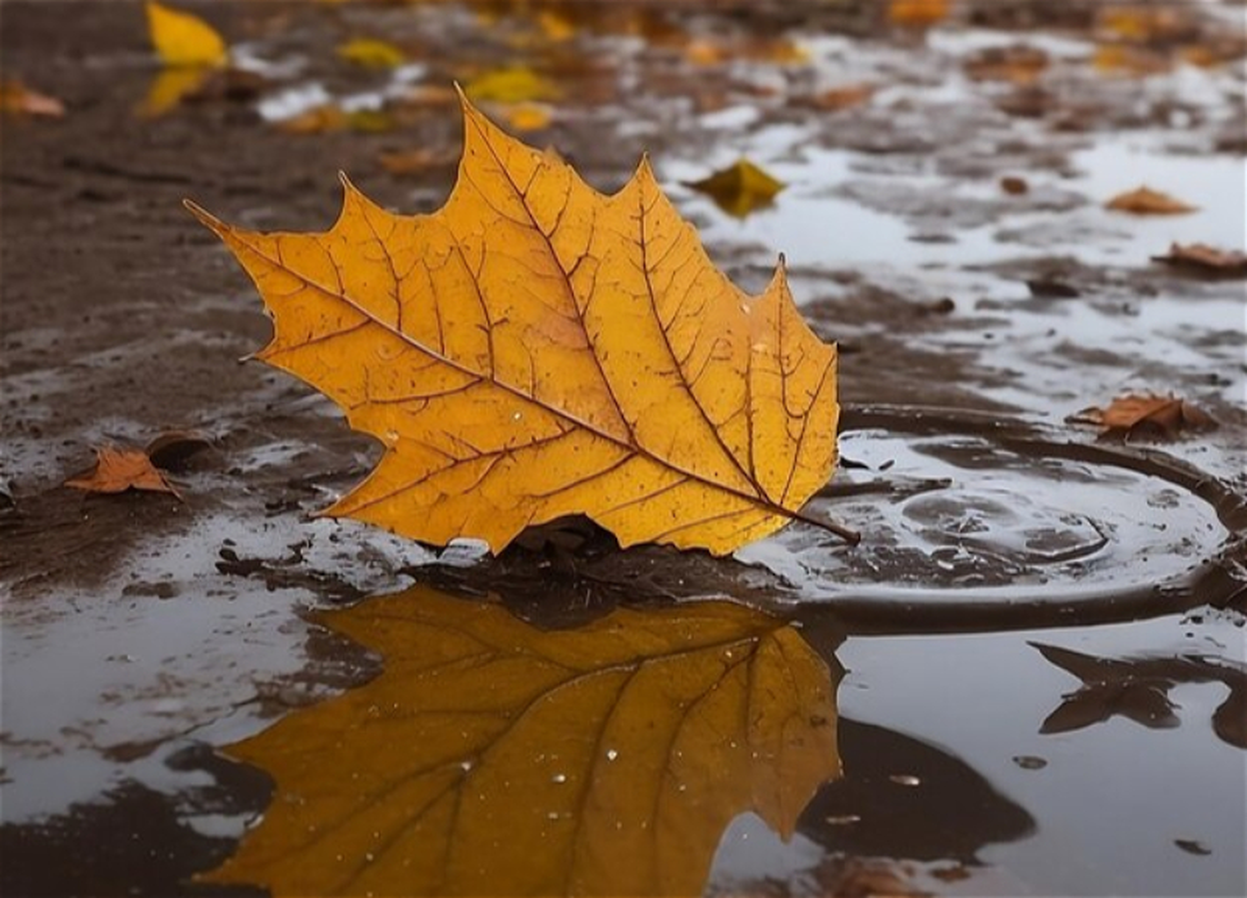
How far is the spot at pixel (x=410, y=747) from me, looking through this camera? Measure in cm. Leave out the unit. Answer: 61.7
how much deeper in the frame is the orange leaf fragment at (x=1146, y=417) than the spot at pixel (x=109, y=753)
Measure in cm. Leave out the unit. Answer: 19.2
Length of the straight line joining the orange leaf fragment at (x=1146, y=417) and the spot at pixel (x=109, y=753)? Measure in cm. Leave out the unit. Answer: 35.1
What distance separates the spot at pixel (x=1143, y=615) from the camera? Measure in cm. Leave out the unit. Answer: 67.2
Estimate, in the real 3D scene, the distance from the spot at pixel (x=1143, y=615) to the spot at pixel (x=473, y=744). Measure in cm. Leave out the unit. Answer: 18.0
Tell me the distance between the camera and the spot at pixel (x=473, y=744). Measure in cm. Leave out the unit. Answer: 61.9
